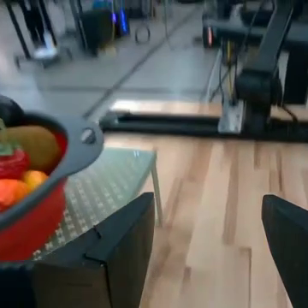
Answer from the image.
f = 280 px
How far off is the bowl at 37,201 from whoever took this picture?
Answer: 195 millimeters
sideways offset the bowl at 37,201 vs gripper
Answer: Left: 114 millimeters
